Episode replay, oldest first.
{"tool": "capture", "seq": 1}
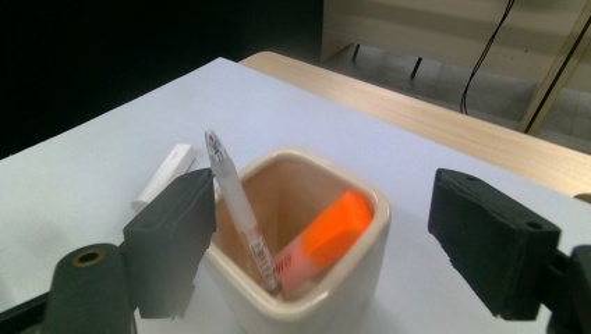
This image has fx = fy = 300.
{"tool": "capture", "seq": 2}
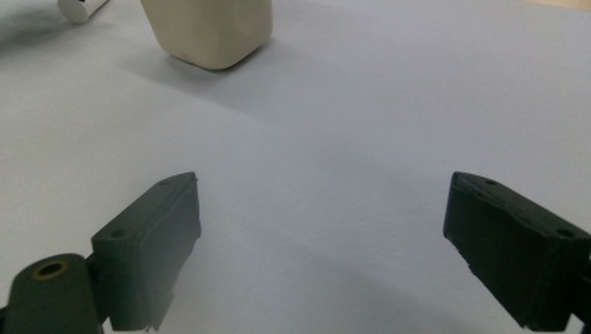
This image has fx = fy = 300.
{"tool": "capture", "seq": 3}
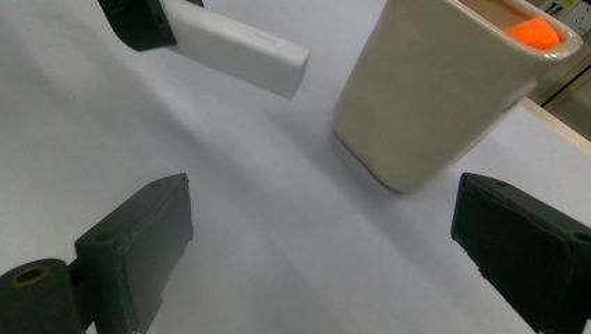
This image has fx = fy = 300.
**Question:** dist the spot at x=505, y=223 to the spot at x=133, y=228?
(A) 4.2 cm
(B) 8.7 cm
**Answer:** (B)

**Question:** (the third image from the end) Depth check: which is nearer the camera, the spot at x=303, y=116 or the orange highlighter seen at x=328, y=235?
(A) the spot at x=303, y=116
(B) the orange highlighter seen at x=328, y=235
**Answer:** (B)

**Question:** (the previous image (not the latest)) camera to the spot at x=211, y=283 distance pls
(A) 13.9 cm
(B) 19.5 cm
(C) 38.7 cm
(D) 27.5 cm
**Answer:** (A)

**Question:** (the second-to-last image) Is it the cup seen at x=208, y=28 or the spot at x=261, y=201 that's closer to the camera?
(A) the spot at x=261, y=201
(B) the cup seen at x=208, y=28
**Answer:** (A)

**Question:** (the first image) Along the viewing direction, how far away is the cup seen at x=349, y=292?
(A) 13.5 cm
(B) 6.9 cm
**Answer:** (A)

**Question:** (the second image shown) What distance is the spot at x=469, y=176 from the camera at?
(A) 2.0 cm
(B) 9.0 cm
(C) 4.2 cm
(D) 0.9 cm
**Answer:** (B)

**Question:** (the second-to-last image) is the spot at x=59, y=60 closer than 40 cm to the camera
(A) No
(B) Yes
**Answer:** (B)

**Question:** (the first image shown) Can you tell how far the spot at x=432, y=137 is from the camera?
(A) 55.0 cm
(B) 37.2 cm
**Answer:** (B)

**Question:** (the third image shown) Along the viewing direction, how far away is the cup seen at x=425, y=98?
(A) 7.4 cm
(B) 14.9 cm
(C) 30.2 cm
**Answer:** (B)

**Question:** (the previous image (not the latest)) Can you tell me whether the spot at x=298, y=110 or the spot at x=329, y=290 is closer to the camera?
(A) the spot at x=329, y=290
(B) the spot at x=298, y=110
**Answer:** (A)

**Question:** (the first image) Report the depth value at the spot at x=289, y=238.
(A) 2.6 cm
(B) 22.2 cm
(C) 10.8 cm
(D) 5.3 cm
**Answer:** (B)

